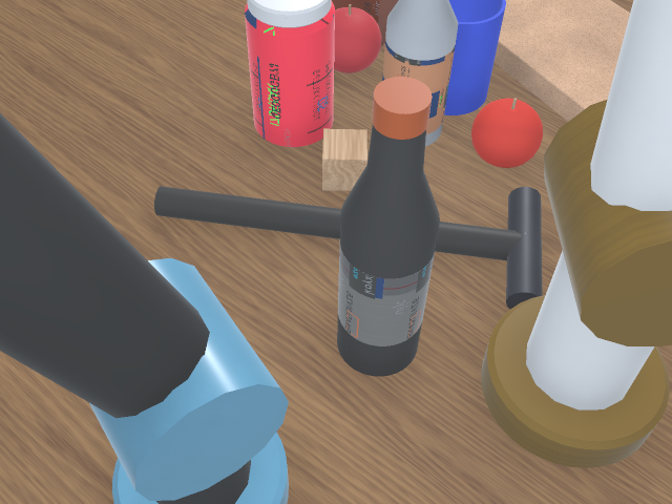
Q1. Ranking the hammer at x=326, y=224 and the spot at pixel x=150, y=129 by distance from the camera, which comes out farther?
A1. the spot at pixel x=150, y=129

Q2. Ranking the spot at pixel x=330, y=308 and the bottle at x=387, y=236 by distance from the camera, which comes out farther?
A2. the spot at pixel x=330, y=308

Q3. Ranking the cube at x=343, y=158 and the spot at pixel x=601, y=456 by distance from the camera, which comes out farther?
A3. the cube at x=343, y=158

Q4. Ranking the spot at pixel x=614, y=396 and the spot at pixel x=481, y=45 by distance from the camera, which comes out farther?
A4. the spot at pixel x=481, y=45

